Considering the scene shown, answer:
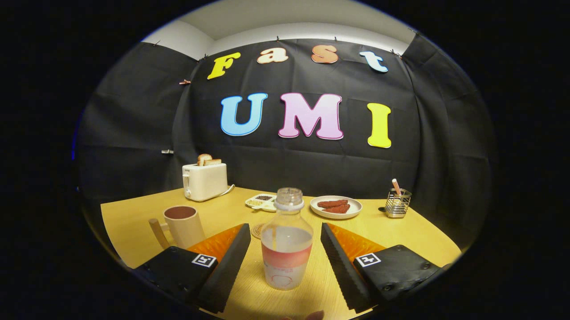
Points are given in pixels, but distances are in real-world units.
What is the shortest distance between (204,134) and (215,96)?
324 mm

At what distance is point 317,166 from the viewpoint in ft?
2.42

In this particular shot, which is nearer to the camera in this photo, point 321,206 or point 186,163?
point 321,206

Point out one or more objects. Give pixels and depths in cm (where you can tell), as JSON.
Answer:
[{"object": "wire holder", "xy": [397, 203]}, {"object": "bottle", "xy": [287, 242], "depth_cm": 13.1}, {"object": "round coaster", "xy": [257, 230]}, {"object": "worktop", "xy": [401, 231], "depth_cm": 29.6}, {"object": "small divided dish", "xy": [262, 202], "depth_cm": 54.6}, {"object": "beige cup", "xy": [182, 226], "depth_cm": 19.4}]

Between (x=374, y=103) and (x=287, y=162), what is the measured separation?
25.71 inches

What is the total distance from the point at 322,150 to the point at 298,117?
24.3 cm

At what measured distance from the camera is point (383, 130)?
677mm

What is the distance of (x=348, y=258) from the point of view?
7.6cm

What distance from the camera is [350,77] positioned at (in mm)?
689

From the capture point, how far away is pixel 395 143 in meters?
0.67

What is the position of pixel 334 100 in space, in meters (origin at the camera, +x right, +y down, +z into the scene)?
(0.246, -0.415, 0.710)

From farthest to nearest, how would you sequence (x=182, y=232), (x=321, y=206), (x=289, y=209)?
(x=321, y=206) → (x=182, y=232) → (x=289, y=209)

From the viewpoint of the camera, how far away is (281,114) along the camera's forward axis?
0.75 metres

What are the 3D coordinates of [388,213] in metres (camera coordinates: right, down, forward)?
(0.350, 0.193, 0.405)

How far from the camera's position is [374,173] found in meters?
0.70

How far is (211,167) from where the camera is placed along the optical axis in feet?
1.84

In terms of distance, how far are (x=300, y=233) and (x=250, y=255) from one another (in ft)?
0.59

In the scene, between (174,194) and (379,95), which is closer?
(174,194)
